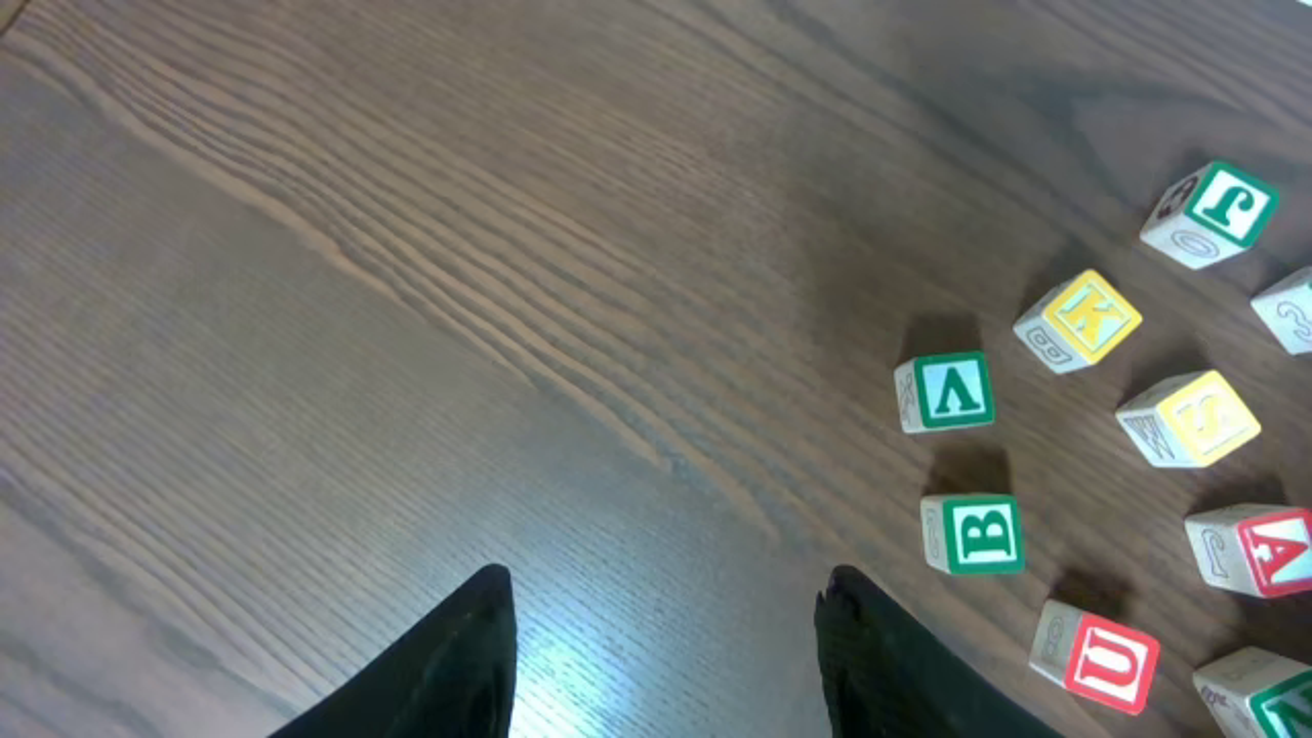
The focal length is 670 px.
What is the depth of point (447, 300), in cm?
33.2
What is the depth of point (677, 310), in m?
0.321
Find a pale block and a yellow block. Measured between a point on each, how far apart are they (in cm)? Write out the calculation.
Pale block: pixel (1185, 421), depth ≈ 26.6 cm
Yellow block: pixel (1091, 314), depth ≈ 27.5 cm
Gap in the image plane ≈ 5.5 cm
Depth gap = 27.5 − 26.6 = 0.9 cm
Total distance = √(gap in the image plane² + depth gap²) = √(5.5² + 0.9²) = 5.6 cm
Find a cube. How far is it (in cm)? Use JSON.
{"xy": [1214, 212], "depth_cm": 27.7}
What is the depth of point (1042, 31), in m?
0.327
